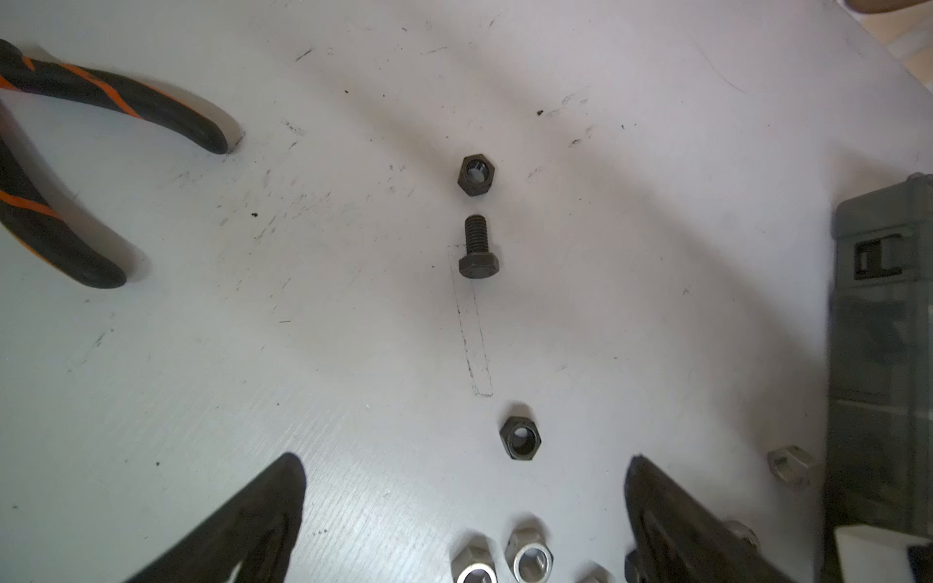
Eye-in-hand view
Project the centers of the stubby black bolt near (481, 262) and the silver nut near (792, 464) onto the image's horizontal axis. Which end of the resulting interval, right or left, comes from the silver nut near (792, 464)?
right

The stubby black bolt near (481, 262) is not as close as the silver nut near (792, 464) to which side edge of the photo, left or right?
right

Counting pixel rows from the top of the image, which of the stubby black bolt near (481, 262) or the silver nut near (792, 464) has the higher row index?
the silver nut

